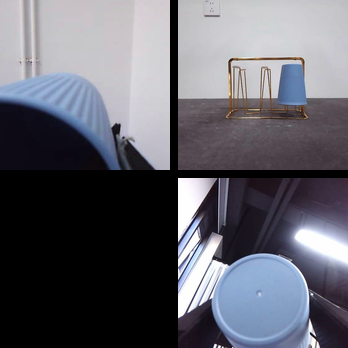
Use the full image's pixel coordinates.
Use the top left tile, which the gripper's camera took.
How much more depth does the spot at pixel (68, 4) have than the blue ribbed plastic cup seen at (61, 101)? Measure in feet. Just the number.
=> 3.8
How much more depth does the spot at pixel (87, 14) have than the spot at pixel (59, 152)? Measure in feet. Just the number.
=> 3.6
How much more depth does the spot at pixel (125, 27) have than the spot at pixel (20, 118)? Measure in feet. Just the number.
=> 3.8
Quick one: depth of the spot at pixel (162, 104)? Measure in feet. Just the number.
=> 4.1
please estimate depth for the spot at pixel (161, 90)
Measure in feet. Just the number.
=> 4.1
